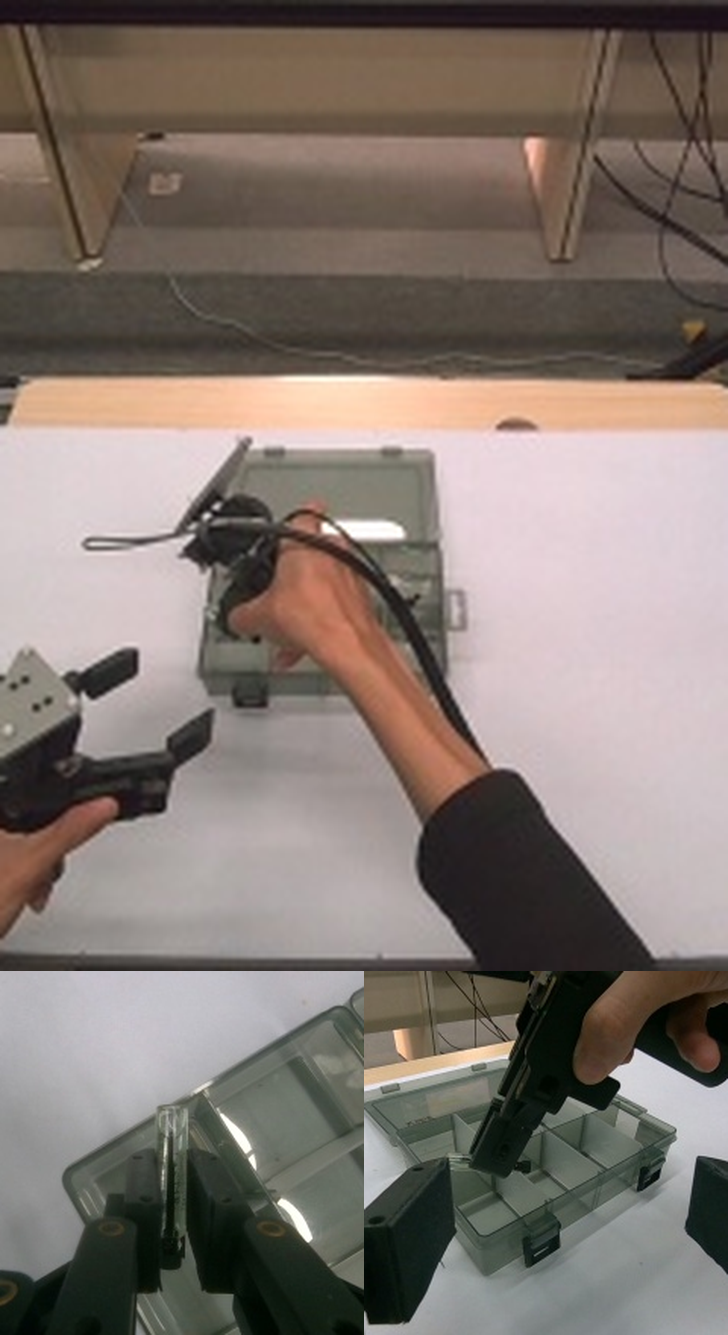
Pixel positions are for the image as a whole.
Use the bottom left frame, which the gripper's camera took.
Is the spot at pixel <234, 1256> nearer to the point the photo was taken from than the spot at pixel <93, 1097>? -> yes
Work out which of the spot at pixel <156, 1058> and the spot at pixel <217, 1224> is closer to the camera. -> spot at pixel <217, 1224>
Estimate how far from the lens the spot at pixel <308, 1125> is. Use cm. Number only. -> 17.2
